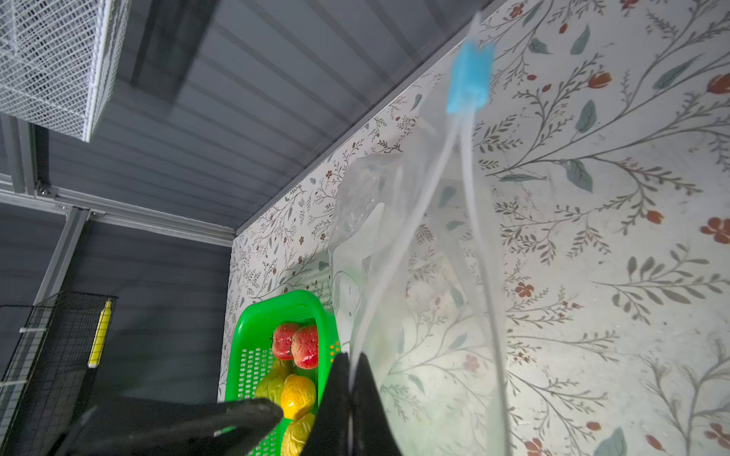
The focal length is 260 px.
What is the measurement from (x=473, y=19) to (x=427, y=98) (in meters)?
0.121

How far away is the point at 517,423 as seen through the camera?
0.763ft

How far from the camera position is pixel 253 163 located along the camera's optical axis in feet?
2.042

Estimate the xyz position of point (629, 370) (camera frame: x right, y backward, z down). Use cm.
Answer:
(21.0, -19.3, 10.5)

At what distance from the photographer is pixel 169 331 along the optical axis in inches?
27.40

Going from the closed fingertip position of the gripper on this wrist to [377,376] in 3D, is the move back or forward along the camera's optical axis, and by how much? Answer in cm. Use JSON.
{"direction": "forward", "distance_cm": 18.2}

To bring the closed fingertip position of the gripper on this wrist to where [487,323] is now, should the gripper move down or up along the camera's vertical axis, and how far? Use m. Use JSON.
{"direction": "down", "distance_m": 0.049}

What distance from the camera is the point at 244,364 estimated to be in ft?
1.521

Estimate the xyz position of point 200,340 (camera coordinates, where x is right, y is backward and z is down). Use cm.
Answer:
(-43.3, -73.6, 31.8)

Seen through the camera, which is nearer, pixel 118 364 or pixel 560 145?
pixel 560 145

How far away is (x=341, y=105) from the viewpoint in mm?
504

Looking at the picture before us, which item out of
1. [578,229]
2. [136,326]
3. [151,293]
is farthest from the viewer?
[151,293]

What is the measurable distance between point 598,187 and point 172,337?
90.7cm

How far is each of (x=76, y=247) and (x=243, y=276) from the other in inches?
15.60

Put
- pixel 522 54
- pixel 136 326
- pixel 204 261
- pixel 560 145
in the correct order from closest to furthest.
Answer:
1. pixel 560 145
2. pixel 522 54
3. pixel 136 326
4. pixel 204 261

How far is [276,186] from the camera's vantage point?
2.344 feet

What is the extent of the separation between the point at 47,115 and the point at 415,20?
50.3 centimetres

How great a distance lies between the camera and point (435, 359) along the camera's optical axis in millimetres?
272

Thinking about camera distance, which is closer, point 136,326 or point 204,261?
point 136,326

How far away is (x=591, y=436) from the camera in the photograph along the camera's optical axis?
199 mm

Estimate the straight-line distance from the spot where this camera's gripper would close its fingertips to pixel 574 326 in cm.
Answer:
23.3

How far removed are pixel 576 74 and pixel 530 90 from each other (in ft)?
0.127

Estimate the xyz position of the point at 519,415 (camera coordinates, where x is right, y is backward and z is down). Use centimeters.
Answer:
(15.3, -23.3, 16.5)

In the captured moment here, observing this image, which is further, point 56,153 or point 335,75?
point 56,153

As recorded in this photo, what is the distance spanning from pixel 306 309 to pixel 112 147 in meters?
0.525

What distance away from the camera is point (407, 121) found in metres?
0.415

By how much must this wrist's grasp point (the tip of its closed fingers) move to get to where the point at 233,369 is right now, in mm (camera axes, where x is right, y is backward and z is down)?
(-208, -359, 193)
